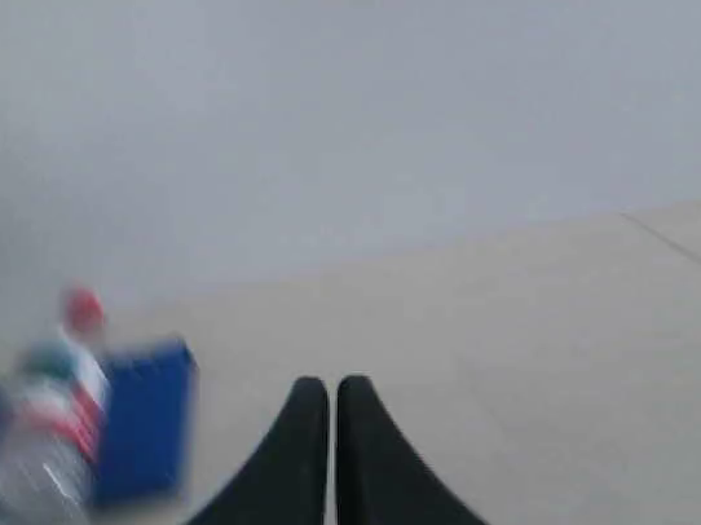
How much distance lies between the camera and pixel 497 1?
58.6 cm

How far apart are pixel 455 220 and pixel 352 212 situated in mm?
112

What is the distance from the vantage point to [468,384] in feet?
1.64

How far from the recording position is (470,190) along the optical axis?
0.67 m

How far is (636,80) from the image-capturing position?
63.5 centimetres

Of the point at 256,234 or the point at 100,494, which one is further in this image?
the point at 256,234

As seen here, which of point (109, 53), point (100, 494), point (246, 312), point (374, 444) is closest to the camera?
point (374, 444)

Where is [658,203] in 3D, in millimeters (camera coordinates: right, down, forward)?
(332, -64, 697)

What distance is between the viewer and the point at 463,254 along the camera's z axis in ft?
2.32

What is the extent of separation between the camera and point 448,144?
0.65 meters

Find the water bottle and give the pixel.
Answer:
(42, 449)

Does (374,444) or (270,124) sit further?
(270,124)

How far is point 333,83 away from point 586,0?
0.24 metres

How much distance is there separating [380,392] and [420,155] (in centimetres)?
25.5

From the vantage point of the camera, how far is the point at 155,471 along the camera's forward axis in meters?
0.45

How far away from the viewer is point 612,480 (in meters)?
0.38

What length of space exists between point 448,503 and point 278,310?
0.63 m

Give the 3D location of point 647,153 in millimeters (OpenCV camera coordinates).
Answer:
(308, -114, 671)
